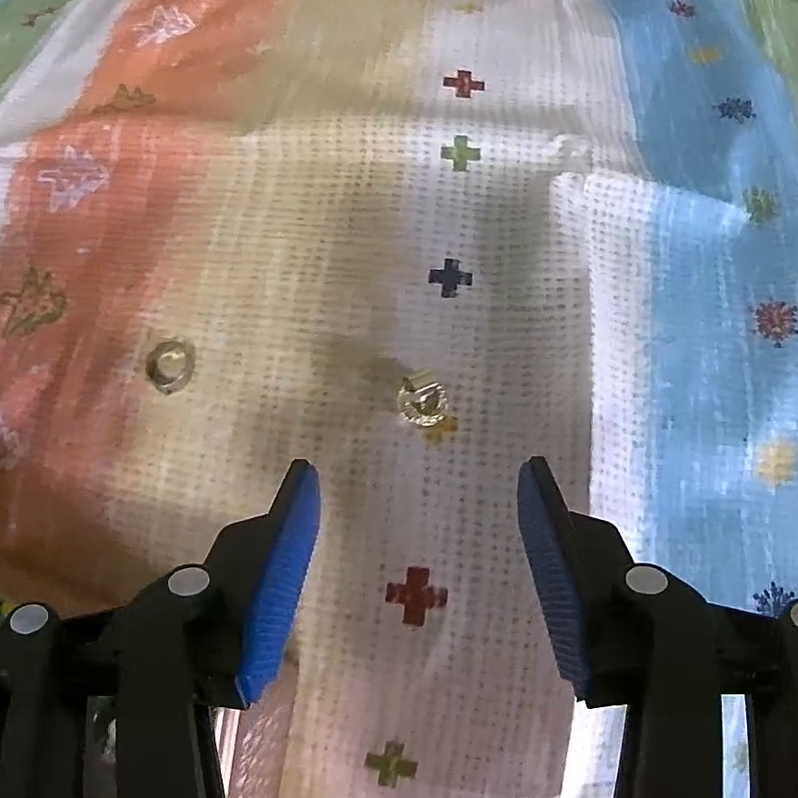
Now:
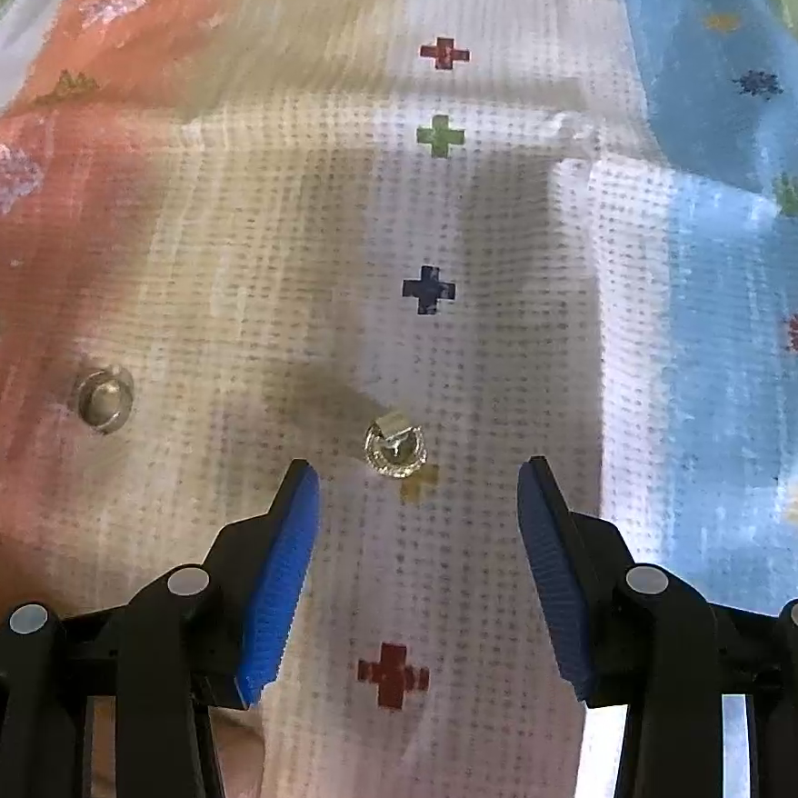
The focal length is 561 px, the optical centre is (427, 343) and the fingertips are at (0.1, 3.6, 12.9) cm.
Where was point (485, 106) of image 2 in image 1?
[499, 129]
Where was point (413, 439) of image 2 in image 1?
[437, 394]
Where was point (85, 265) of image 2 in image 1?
[150, 253]
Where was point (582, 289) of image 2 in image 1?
[576, 277]
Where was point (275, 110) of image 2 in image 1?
[322, 127]
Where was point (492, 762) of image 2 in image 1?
[501, 673]
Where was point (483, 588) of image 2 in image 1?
[493, 519]
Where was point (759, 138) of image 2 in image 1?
[733, 156]
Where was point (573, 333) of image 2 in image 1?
[569, 312]
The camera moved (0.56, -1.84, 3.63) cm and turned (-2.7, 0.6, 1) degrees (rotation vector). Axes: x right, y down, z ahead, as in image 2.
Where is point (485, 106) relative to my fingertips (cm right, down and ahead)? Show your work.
Match in image 1: (499, 129)
Lens distortion: too large to triangulate
Depth by eye: about 19.3 cm
Right of the camera: about 2.2 cm
Down from the camera: about -8.7 cm
Offset = (right, down, depth) - fingertips = (2.2, -8.7, 19.3) - (0.1, 3.6, 12.9) = (2.1, -12.3, 6.4) cm
Would the fingertips close on that exact spot? no
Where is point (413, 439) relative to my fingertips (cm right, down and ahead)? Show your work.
Match in image 1: (437, 394)
Lens distortion: small
Without the rotation = (437, 394) rotated by (2.7, -0.6, -1) degrees = (432, 367)
Parallax in y = 367 - 439 = -72 px
Pixels from centre = 367 - 343 = 24 px
Depth = (focal length * move down - pixels from centre * move ahead) / parallax = (561 * (-1.84) - 24 * 3.63) / (-72) = (-1032.24 - 87.12) / (-72) = -1119.36 / (-72) = 15.5 cm
Right of the camera = (x - centre x) * depth / focal length = (413 - 427) * 15.5 / 561 = -0.4 cm
Down from the camera = (y - centre y) * depth / focal length = (439 - 343) * 15.5 / 561 = 2.7 cm
Offset = (right, down, depth) - fingertips = (-0.4, 2.7, 15.5) - (0.1, 3.6, 12.9) = (-0.5, -0.9, 2.6) cm
Would the fingertips close on that exact spot? no
